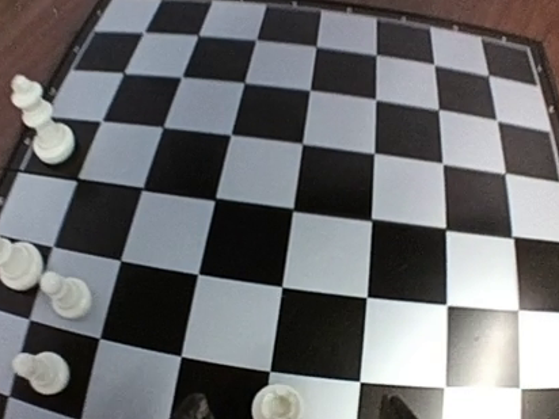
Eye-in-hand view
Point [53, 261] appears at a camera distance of 169mm.
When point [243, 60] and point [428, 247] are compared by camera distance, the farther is point [243, 60].
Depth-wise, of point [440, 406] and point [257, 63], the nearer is point [440, 406].
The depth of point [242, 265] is 170mm.
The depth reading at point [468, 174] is 191mm.
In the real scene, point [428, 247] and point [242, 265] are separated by 73mm, point to point.
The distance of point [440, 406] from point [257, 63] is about 175mm.
